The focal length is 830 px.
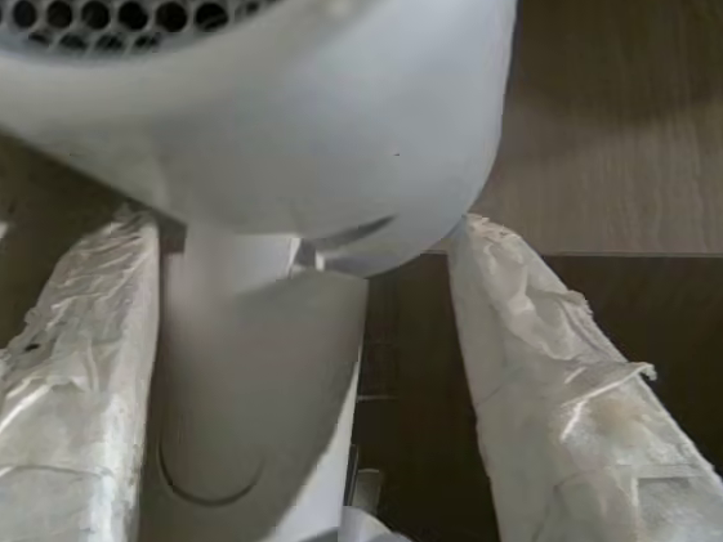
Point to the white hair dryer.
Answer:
(183, 19)

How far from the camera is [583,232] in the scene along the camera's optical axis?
0.240 m

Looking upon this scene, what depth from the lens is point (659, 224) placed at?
0.789 ft

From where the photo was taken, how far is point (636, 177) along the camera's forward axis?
0.244 metres

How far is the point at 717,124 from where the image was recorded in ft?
0.814

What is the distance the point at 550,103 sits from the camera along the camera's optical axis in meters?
0.252

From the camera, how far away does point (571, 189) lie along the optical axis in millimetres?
243

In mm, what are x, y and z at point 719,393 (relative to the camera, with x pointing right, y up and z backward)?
(127, -44, -321)

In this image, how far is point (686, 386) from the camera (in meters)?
0.322

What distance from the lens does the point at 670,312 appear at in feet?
0.887

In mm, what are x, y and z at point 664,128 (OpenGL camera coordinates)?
(83, 40, -248)
